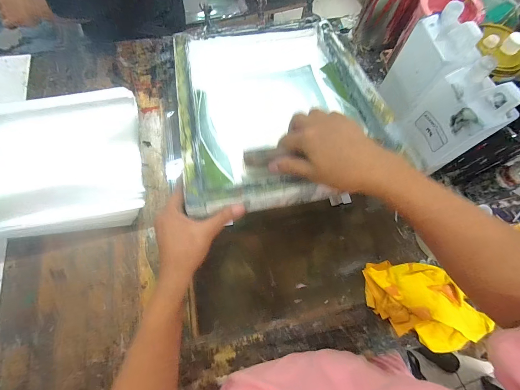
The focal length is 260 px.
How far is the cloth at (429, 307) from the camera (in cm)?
41.6
